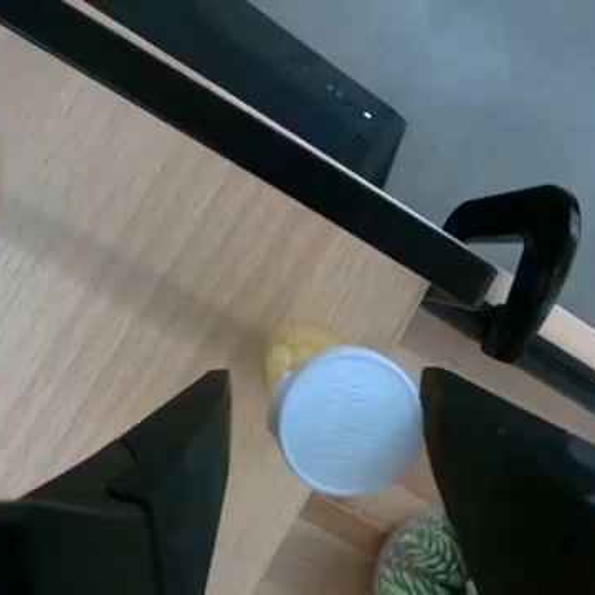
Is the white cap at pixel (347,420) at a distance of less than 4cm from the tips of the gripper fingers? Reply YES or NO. YES
